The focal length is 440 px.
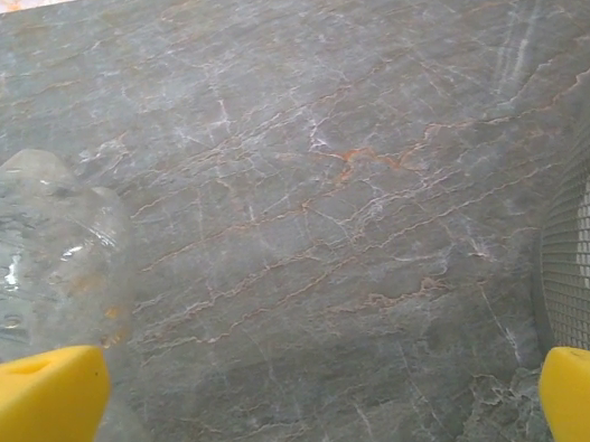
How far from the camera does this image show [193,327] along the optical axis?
182mm

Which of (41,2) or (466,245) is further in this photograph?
(41,2)

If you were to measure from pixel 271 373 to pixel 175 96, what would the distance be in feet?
0.623

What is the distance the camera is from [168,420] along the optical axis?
0.162m

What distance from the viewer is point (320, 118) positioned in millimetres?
251

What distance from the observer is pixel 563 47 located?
26.3 cm

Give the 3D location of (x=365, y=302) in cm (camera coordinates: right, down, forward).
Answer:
(2.9, 3.3, 17.8)

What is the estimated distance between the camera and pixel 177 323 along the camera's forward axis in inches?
7.25

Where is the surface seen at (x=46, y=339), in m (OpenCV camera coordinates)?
(-0.102, 0.049, 0.188)

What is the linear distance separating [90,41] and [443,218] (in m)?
0.298

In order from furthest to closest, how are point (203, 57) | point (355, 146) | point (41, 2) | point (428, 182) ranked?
point (41, 2) → point (203, 57) → point (355, 146) → point (428, 182)

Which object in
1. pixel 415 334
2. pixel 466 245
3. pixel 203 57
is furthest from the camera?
pixel 203 57

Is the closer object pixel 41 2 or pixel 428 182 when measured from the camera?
pixel 428 182

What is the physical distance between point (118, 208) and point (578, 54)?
0.286 meters

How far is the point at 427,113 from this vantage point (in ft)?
0.792

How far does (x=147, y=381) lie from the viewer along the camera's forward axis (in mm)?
172

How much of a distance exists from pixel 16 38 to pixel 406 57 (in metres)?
0.308

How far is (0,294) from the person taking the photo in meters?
0.205

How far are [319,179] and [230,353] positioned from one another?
9.5 cm

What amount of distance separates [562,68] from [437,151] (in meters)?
0.108

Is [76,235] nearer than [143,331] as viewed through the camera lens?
No

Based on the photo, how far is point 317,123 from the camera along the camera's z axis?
0.812 feet

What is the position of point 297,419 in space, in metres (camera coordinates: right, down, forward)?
(0.001, 0.069, 0.155)
